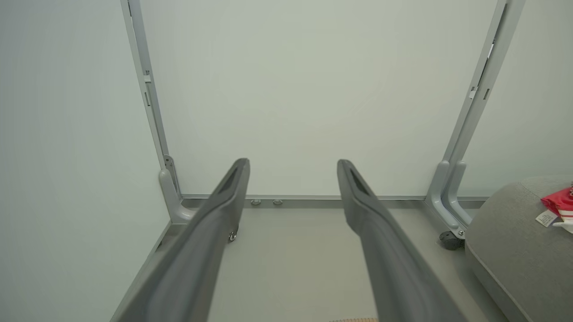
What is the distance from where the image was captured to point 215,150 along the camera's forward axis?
0.682m

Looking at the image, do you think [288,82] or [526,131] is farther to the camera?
[526,131]

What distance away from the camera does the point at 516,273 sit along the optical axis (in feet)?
1.417

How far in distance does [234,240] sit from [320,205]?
0.342 meters

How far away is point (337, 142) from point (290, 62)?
0.278m

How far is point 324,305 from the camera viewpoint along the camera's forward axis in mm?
528

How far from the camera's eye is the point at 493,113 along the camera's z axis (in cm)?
67.0

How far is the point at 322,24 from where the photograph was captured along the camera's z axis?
0.544m

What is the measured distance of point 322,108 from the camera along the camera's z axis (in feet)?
2.102

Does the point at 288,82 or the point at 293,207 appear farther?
the point at 293,207

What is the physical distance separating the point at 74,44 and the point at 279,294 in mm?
648

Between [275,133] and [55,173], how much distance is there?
483 mm

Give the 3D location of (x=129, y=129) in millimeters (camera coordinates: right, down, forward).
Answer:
(-329, -52, 453)

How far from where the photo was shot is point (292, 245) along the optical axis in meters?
0.681

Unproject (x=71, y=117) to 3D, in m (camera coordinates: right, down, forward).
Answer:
(-0.327, -0.057, 0.319)

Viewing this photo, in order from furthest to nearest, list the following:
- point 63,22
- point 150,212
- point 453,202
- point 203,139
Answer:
point 453,202
point 203,139
point 150,212
point 63,22

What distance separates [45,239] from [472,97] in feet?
3.341

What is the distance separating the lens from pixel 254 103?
62.3 centimetres

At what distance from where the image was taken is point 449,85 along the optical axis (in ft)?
2.070

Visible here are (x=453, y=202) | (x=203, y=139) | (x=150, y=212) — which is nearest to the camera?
(x=150, y=212)

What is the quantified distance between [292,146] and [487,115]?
0.627 m

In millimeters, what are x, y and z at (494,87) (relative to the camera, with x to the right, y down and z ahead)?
(628, -203, 637)

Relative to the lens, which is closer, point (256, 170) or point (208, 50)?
point (208, 50)
